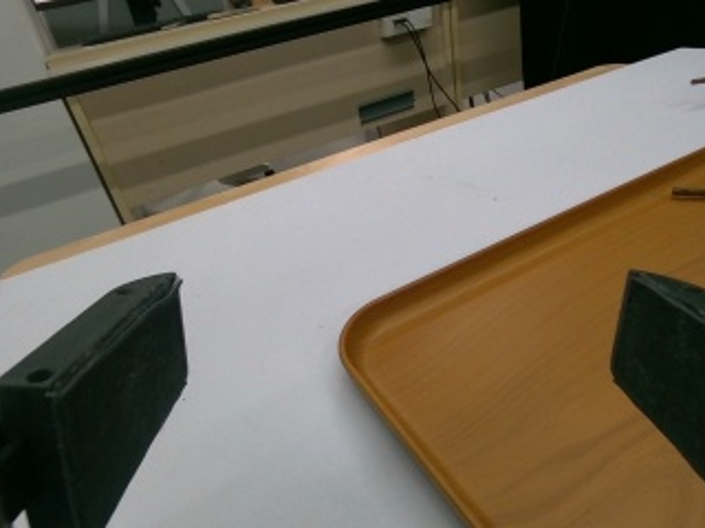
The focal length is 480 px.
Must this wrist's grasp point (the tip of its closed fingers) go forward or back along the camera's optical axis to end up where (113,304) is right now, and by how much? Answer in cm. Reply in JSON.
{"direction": "back", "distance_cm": 3.4}

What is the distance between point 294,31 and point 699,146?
0.892 metres

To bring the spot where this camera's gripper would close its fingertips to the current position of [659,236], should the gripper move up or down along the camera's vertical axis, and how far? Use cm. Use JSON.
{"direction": "up", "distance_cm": 2.2}

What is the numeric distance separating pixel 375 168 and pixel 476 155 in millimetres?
89

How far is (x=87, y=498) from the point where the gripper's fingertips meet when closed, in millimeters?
71

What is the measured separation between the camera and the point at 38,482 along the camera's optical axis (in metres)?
0.060

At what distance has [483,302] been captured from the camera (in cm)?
23.6

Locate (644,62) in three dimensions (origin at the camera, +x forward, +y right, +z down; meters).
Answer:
(0.574, 0.350, -0.242)

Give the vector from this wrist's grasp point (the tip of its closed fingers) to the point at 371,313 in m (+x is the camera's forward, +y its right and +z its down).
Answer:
(0.116, 0.001, 0.016)

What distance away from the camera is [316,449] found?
18.1 cm

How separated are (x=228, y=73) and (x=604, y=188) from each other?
1.190 m

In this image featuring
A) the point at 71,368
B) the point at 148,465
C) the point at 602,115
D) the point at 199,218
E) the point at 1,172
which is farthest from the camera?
the point at 1,172

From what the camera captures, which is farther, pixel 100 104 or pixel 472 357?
pixel 100 104

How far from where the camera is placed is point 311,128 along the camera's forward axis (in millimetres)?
1468

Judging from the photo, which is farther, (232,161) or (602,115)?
(232,161)

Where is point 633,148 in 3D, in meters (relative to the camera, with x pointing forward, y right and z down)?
(0.366, 0.214, -0.088)

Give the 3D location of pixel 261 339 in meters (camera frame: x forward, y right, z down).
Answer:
(0.246, -0.047, 0.039)

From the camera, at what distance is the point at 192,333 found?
0.862 feet

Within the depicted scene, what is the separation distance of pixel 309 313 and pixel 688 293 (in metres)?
0.195

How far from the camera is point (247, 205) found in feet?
1.340

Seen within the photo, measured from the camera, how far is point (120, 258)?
363 millimetres

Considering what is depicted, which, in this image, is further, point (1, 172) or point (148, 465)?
point (1, 172)

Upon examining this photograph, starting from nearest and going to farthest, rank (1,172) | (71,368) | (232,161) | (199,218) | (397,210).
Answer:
1. (71,368)
2. (397,210)
3. (199,218)
4. (1,172)
5. (232,161)

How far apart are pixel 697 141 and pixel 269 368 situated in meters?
0.350

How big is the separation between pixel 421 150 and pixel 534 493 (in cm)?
34.7

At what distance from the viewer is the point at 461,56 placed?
1.576 metres

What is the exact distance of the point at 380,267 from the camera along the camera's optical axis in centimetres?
28.6
